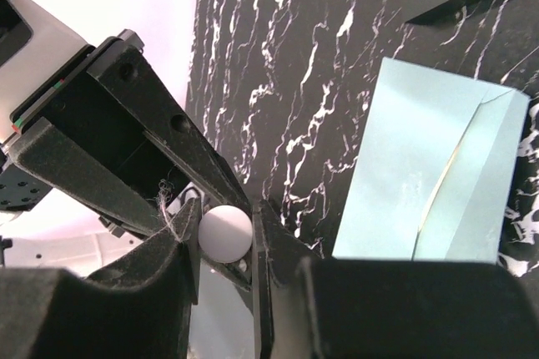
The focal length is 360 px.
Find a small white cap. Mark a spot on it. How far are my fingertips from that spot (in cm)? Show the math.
Where the fingertips would meet: pixel (228, 205), depth ~ 14.9 cm
Small white cap: pixel (225, 231), depth ~ 12.6 cm
Forward = object depth - fingertip depth = 12.6 - 14.9 = -2.3 cm
Right of the fingertips ~ 0.0 cm
Down from the fingertips ~ 0.6 cm
Distance = sqrt(forward**2 + right**2 + down**2) = sqrt((-2.3)**2 + 0.0**2 + 0.6**2) = 2.4 cm
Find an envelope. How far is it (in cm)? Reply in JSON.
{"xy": [432, 177], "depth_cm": 29.3}
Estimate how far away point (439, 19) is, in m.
0.275
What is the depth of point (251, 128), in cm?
53.6
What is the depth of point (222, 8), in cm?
57.2
